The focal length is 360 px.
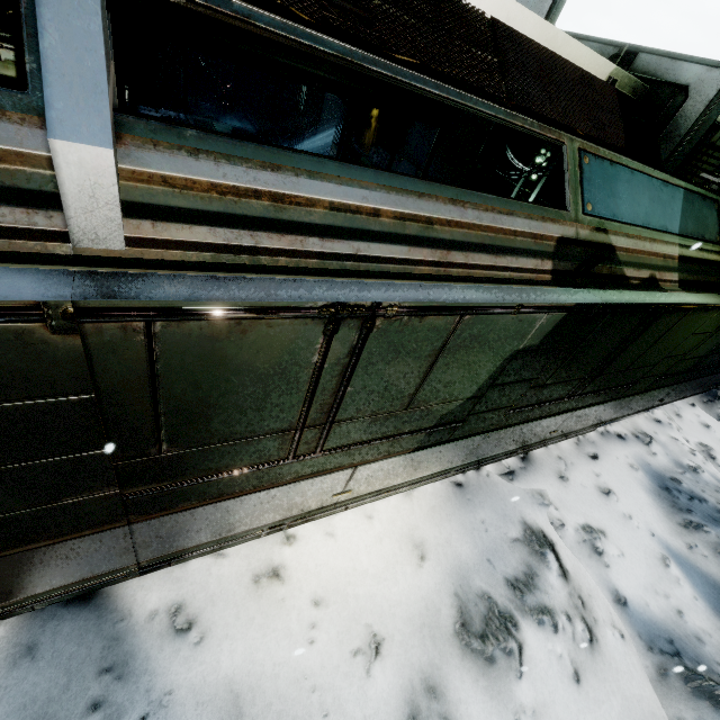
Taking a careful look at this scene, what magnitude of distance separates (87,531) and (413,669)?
2960 millimetres

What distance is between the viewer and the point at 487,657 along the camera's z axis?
11.2 ft

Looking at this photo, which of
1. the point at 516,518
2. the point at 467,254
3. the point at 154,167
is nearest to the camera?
the point at 154,167

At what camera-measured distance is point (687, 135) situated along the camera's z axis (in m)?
5.23

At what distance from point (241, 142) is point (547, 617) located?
16.5ft

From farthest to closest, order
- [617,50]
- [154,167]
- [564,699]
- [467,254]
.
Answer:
[617,50] > [564,699] > [467,254] > [154,167]

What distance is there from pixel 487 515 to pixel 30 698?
177 inches

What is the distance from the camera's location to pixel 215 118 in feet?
59.6

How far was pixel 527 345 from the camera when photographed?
3043 mm

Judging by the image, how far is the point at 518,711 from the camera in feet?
10.6

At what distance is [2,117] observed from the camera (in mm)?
1341

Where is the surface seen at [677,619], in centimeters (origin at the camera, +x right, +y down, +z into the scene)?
(403, 329, 457)

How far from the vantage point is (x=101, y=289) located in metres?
1.37

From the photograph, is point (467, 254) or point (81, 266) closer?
point (81, 266)

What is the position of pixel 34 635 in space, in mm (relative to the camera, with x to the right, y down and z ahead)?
(-2430, 2052, 2686)

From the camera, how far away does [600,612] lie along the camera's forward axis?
14.3 ft

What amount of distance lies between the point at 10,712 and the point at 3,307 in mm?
3018

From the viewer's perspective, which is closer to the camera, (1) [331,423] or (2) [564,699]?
(1) [331,423]

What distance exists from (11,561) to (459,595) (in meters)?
3.81

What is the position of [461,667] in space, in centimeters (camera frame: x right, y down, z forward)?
(95, 287, 336)

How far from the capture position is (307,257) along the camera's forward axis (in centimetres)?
193

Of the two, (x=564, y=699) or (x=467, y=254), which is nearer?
(x=467, y=254)

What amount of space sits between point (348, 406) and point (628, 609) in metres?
4.85
